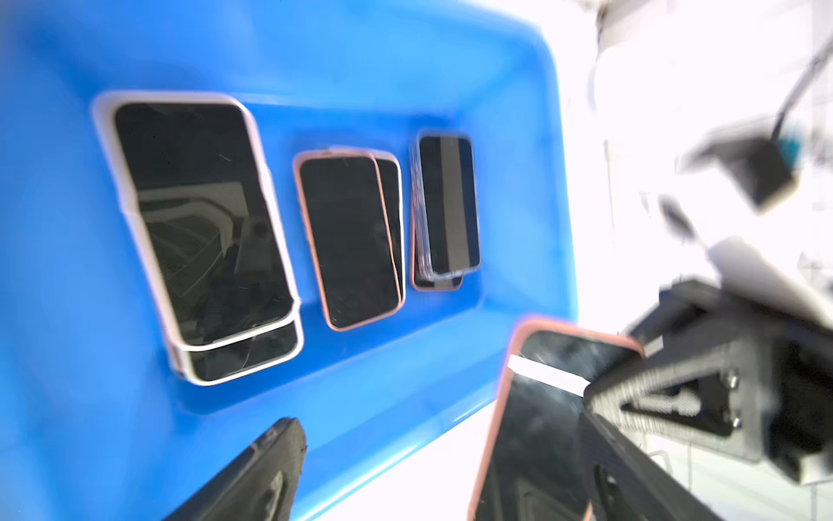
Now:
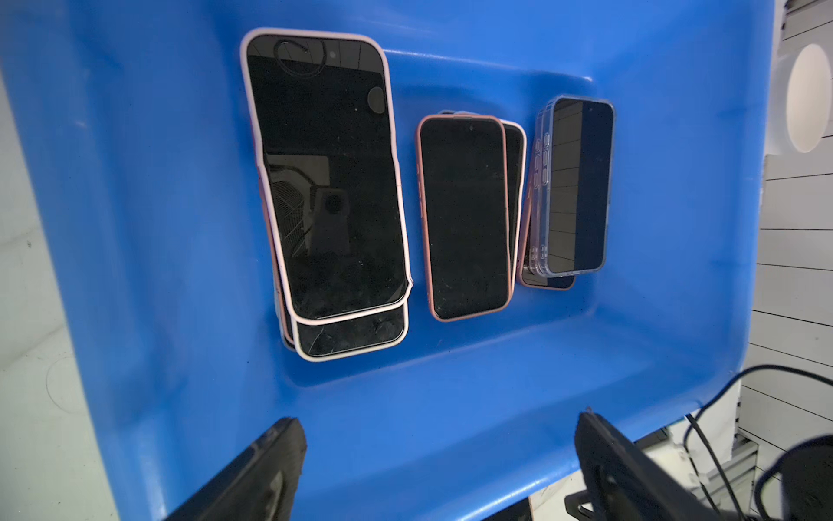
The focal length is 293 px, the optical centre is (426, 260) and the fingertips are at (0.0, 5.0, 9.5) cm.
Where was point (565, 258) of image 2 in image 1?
[445, 261]
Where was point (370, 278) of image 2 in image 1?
[257, 301]
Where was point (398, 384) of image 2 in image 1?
[297, 392]
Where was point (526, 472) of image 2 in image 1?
[413, 435]
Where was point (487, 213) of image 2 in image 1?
[369, 232]
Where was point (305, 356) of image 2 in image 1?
[198, 381]
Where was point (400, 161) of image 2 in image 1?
[277, 195]
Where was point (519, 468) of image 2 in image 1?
[405, 435]
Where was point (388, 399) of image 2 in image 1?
[292, 403]
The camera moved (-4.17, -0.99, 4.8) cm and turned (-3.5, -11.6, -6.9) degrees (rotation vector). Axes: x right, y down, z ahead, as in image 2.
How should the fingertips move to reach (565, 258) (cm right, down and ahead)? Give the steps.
Same point in image 1: (445, 261)
Lens distortion: small
Without the rotation = (445, 261) rotated by (3.5, 11.6, 6.9) degrees = (507, 249)
Parallax in x = 507 - 565 = -58 px
Pixels from centre = 507 - 426 = 81 px
Depth = (focal length · move right - pixels from centre · move ahead) / parallax = (293 · (-4.17) - 81 · 4.8) / (-58) = (-1221.81 - 388.8) / (-58) = -1610.61 / (-58) = 27.8 cm
Right of the camera = (x - centre x) · depth / focal length = (565 - 426) · 27.8 / 293 = 13.2 cm
Down from the camera = (y - centre y) · depth / focal length = (258 - 260) · 27.8 / 293 = -0.2 cm
Offset = (right, down, depth) - fingertips = (13.2, -0.2, 27.8) - (0.0, 5.0, 9.5) = (13.2, -5.2, 18.3) cm
Is that point where the fingertips would close? no
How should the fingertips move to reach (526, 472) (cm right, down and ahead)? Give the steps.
Same point in image 1: (413, 435)
Lens distortion: small
Without the rotation = (413, 435) rotated by (3.5, 11.6, 6.9) degrees = (453, 413)
Parallax in x = 453 - 526 = -73 px
Pixels from centre = 453 - 426 = 27 px
Depth = (focal length · move right - pixels from centre · move ahead) / parallax = (293 · (-4.17) - 27 · 4.8) / (-73) = (-1221.81 - 129.6) / (-73) = -1351.41 / (-73) = 18.5 cm
Right of the camera ≈ 6.3 cm
Down from the camera ≈ 12.5 cm
Offset = (right, down, depth) - fingertips = (6.3, 12.5, 18.5) - (0.0, 5.0, 9.5) = (6.3, 7.5, 9.0) cm
Is that point where the fingertips would close? no
